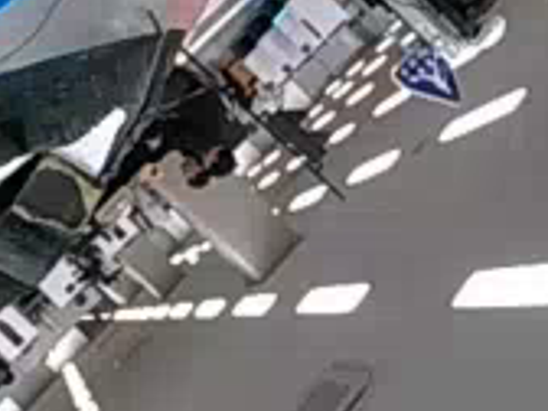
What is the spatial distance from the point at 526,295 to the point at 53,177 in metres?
3.764

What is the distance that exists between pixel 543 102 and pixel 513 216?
4.440ft

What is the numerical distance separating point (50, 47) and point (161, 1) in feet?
4.142

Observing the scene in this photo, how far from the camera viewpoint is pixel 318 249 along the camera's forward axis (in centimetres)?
631.1

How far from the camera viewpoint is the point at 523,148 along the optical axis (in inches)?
196.07

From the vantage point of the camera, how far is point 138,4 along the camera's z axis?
4316mm

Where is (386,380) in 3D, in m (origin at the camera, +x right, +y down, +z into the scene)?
(0.612, 0.968, 4.048)

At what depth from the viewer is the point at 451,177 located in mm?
5448

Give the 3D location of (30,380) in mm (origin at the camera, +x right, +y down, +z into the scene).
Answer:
(-2865, 2055, 8148)

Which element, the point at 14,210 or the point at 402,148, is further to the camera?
the point at 402,148

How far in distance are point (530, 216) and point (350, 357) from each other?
1363 millimetres

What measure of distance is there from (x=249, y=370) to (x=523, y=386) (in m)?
2.572

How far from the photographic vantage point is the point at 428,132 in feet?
21.313

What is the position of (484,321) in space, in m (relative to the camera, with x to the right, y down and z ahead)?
(1.076, 0.597, 3.805)

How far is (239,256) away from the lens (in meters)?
7.345

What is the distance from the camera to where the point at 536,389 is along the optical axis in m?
3.150

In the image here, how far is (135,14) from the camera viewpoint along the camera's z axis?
4456mm

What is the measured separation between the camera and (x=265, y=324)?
5878 mm

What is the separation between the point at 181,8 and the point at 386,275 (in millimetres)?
2510
